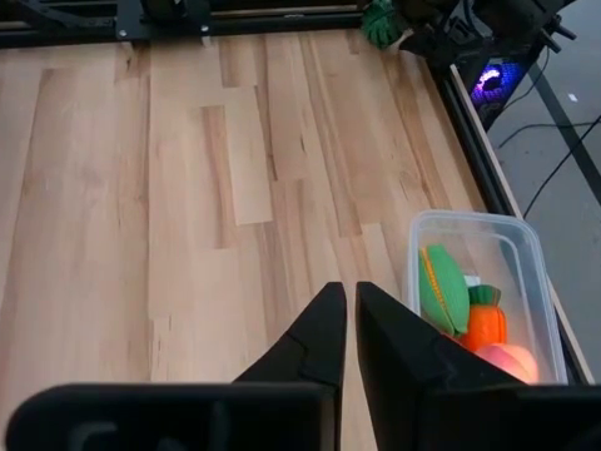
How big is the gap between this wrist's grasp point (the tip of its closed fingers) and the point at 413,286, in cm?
25.3

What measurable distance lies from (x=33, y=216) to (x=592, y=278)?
1.574m

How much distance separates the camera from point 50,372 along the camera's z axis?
1.246ft

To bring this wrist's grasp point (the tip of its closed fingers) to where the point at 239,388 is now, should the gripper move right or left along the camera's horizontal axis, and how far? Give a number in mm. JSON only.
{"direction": "left", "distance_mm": 20}

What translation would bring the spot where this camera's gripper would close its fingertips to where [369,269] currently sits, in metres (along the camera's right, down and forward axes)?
(0.061, 0.029, 0.332)

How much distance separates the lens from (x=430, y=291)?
385 millimetres

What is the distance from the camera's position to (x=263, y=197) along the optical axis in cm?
47.5

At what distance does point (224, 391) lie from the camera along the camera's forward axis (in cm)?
3.5

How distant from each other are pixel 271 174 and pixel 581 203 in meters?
1.458

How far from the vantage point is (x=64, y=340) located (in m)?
0.394

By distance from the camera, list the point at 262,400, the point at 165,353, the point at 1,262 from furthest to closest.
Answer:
the point at 1,262, the point at 165,353, the point at 262,400

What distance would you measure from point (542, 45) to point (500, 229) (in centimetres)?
76.8

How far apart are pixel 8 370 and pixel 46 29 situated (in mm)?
431

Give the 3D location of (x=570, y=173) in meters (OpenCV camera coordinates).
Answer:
(1.045, -0.201, 1.527)

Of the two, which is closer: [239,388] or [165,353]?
[239,388]

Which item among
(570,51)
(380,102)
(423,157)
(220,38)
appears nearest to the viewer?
(423,157)

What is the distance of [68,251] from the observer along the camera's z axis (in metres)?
0.435

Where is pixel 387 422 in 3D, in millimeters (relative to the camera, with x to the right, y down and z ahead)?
(17, 38, 77)

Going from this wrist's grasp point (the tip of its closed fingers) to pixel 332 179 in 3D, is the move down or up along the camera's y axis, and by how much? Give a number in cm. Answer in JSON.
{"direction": "up", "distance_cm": 7.4}

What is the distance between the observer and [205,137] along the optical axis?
511 millimetres

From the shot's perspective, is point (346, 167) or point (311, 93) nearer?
point (346, 167)

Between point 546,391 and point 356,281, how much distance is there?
40.3 centimetres

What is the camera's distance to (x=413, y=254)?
35.7 cm

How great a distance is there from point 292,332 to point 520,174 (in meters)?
1.678

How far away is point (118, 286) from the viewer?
0.420m

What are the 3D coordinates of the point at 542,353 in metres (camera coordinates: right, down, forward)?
(0.207, 0.109, 0.335)

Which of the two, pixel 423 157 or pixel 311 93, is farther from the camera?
pixel 311 93
